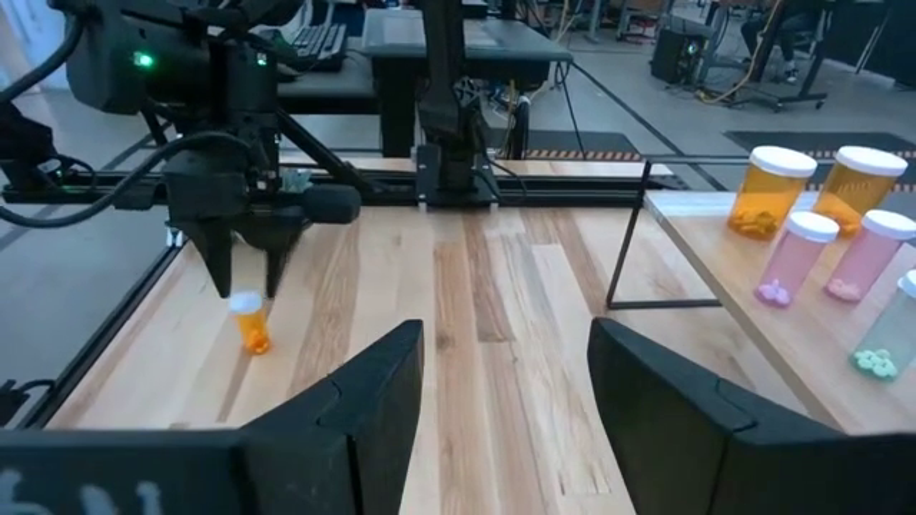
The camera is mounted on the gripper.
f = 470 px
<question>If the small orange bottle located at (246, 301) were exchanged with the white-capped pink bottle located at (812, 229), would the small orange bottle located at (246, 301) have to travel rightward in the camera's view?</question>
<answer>Yes.</answer>
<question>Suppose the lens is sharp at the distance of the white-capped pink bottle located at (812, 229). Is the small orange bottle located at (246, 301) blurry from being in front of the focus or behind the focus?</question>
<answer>Behind the focus.</answer>
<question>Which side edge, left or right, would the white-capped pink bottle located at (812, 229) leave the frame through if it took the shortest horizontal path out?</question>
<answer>Right.</answer>
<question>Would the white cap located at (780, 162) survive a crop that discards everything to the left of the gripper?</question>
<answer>Yes.</answer>
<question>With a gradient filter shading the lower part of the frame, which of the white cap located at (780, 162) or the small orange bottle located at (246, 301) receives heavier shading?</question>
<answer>The small orange bottle.</answer>
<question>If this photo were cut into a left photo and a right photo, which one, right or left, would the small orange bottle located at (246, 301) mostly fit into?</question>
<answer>Left.</answer>
